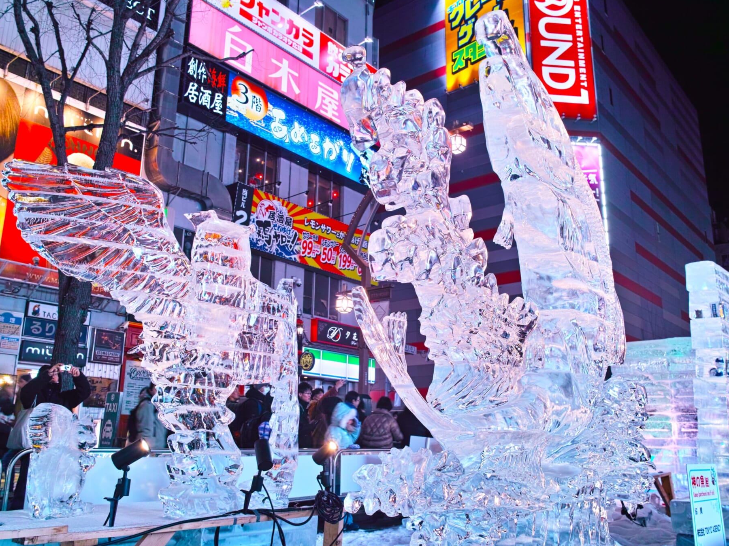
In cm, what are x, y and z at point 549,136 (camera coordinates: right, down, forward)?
(61, -45, 193)

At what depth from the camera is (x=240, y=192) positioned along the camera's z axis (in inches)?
438

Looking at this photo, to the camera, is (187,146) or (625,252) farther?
(625,252)

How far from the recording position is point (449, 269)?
162 centimetres

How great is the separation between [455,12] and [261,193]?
7.42 m

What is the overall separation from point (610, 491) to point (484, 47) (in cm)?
160

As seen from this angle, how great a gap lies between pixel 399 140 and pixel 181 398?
5.82 ft

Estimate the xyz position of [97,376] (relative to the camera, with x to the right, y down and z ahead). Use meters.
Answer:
(-4.17, 1.62, 9.19)

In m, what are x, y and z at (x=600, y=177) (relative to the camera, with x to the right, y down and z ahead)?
(5.58, -2.25, 13.85)

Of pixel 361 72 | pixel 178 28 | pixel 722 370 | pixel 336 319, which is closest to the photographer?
pixel 361 72

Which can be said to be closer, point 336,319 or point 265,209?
point 265,209

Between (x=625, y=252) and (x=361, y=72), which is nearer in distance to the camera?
(x=361, y=72)

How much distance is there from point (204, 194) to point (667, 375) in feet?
26.6

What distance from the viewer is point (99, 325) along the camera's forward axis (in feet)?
30.4

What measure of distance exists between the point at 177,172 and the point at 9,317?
356 cm

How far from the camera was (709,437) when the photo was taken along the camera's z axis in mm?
4798

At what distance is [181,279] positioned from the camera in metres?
2.68

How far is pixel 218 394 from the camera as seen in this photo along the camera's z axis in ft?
9.50

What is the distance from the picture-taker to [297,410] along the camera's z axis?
11.1 ft

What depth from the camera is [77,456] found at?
2614 millimetres

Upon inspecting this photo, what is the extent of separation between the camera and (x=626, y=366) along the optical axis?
846cm

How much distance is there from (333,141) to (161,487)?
10.9 m

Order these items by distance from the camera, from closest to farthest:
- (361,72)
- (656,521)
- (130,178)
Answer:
(361,72) < (130,178) < (656,521)
